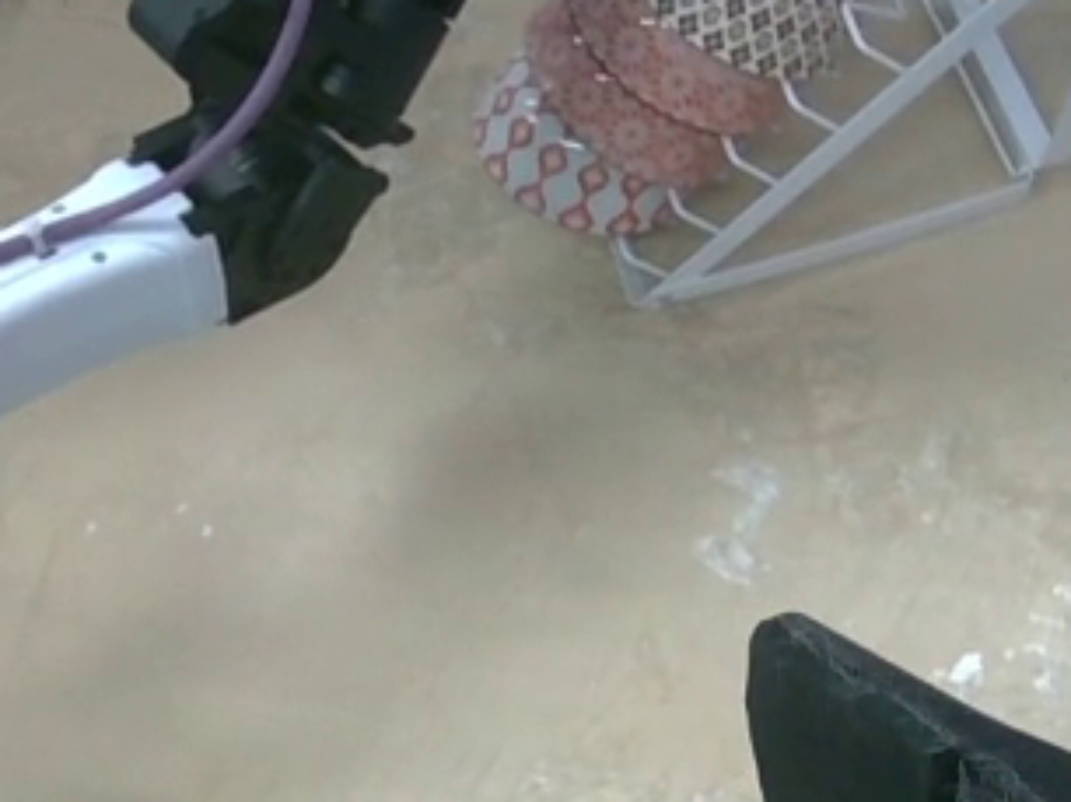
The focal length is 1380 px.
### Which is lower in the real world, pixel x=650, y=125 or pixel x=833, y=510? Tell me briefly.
It's pixel x=833, y=510.

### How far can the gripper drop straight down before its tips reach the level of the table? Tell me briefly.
The tips are 475 millimeters up.

